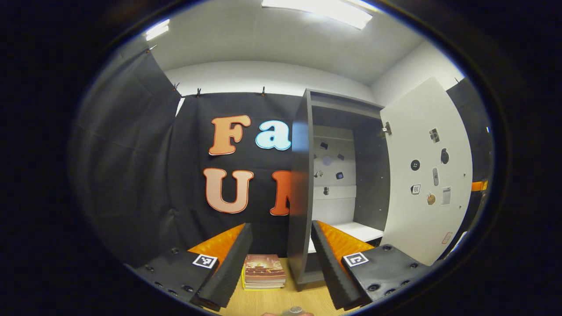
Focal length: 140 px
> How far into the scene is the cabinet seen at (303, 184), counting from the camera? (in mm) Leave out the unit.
459
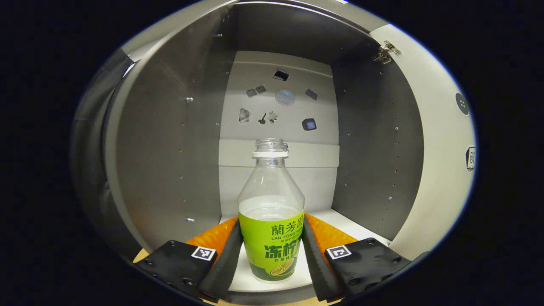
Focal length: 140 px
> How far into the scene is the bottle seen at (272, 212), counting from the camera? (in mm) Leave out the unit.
96
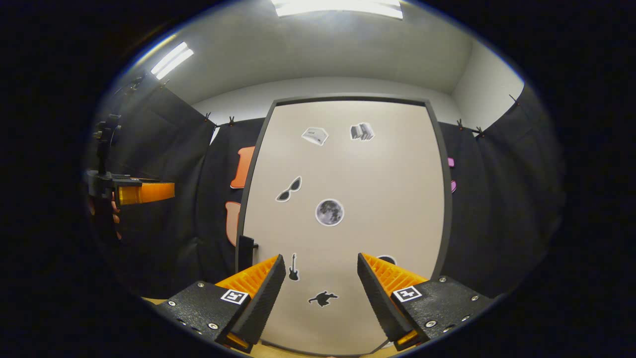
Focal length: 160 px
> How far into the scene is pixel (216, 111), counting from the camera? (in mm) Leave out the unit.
1579
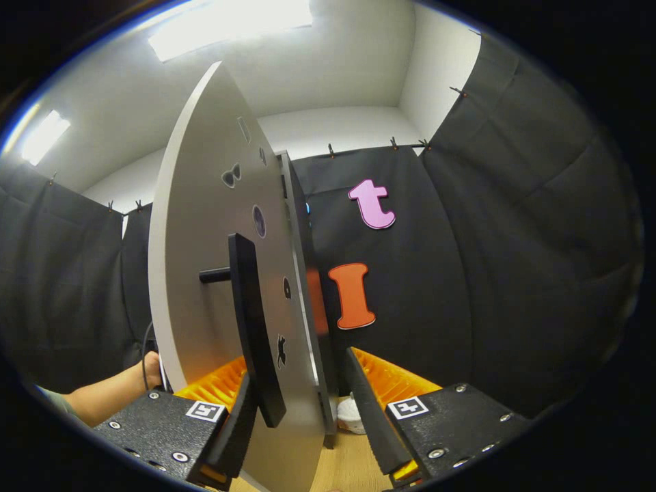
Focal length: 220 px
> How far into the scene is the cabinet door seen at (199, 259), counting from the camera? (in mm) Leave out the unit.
121
